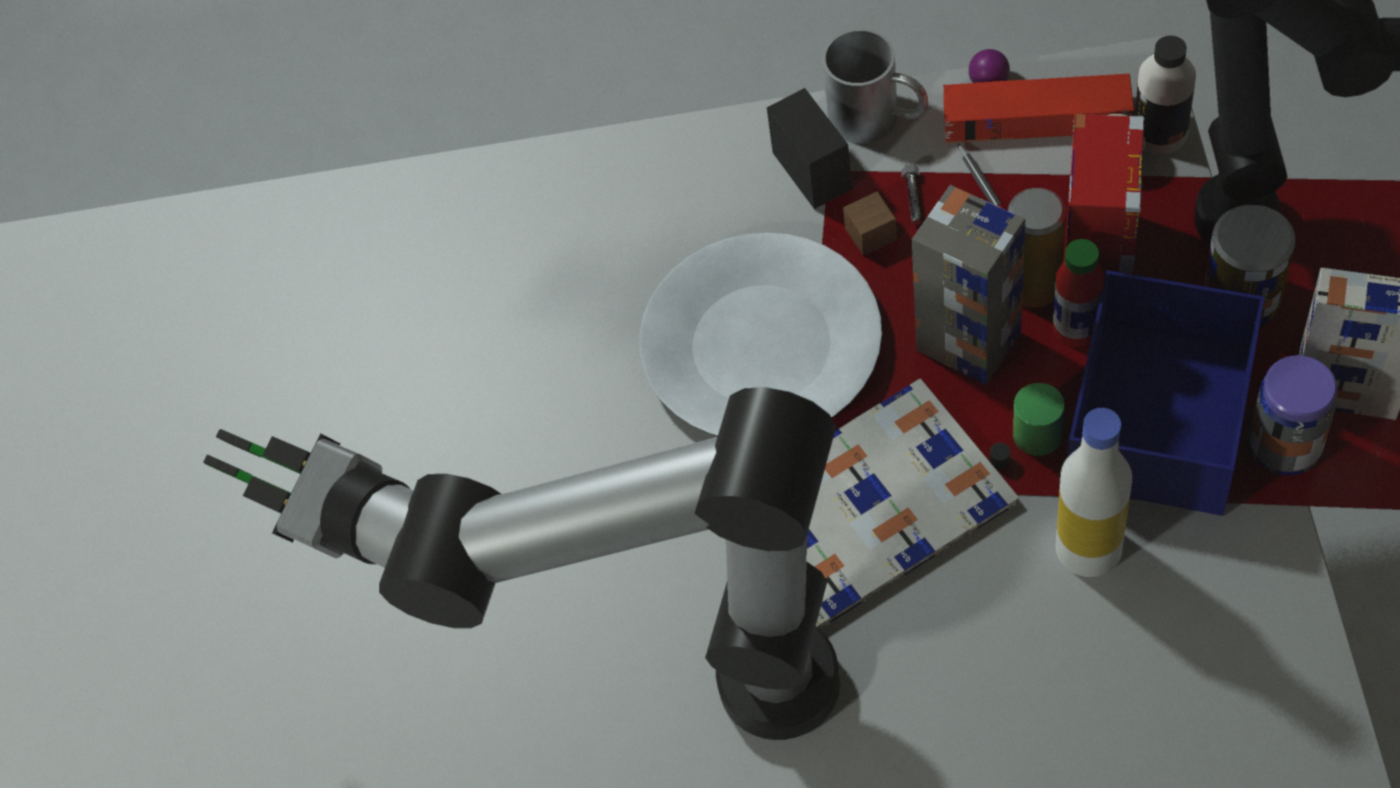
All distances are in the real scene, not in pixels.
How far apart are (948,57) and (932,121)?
1.098m

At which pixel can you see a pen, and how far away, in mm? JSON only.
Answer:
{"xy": [980, 178], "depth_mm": 2159}

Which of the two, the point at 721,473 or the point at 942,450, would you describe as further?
the point at 942,450

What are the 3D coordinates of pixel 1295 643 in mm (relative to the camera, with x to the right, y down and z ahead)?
(523, 219, 1889)

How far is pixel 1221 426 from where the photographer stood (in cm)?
199.8

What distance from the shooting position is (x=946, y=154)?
2.191m

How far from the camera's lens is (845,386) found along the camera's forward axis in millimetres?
2047

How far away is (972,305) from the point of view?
1943 millimetres

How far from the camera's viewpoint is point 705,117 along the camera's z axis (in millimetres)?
2248

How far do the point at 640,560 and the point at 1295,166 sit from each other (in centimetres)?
152.0

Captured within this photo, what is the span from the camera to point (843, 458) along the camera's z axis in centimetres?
201.5

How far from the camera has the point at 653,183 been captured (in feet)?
7.259

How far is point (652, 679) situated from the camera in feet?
6.358

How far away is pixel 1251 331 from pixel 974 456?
285mm

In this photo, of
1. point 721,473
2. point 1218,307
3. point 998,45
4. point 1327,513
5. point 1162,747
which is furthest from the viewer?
point 998,45

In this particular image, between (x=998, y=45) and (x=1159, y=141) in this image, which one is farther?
(x=998, y=45)

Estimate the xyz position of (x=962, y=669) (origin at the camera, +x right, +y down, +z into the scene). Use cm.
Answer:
(23.3, 24.5, 191.0)

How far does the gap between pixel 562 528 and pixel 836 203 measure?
0.709m
